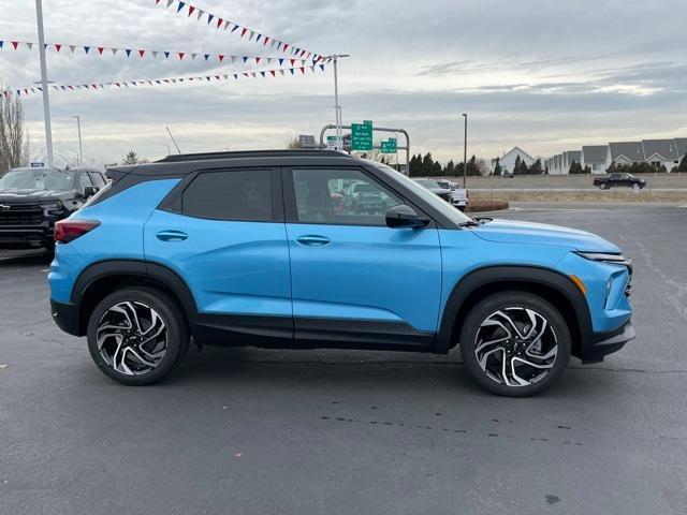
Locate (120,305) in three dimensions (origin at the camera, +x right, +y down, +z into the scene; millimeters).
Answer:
(-1709, 367, 4824)

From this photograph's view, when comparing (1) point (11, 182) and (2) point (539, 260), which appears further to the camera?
(1) point (11, 182)

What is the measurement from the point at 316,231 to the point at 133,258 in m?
1.40

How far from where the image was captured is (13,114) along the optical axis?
156 ft

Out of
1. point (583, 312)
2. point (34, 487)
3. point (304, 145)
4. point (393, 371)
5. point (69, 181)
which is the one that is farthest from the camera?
point (304, 145)

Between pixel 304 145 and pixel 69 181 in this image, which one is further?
pixel 304 145

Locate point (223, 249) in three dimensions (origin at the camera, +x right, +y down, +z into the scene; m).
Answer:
(-0.88, -0.06, 4.62)

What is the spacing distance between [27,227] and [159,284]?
780cm

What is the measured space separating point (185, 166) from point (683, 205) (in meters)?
33.5

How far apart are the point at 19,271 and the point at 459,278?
9.67 m

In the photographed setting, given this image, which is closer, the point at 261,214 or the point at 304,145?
the point at 261,214

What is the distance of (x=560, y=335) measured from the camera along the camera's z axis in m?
4.38

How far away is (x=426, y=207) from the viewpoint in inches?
179

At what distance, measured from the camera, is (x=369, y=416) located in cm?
428

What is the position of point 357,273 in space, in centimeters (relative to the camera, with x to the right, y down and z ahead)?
(10, 11, 446)

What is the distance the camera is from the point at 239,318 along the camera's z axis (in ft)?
15.3

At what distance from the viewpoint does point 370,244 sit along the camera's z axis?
4457 mm

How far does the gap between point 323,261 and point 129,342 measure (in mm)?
1691

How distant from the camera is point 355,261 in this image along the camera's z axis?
4.45 meters

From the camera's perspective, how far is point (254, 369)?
5.36 m

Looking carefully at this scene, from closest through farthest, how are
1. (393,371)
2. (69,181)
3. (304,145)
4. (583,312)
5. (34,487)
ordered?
(34,487)
(583,312)
(393,371)
(69,181)
(304,145)

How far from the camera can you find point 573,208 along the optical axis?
30.2 metres

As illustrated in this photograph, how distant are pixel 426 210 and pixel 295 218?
958 millimetres
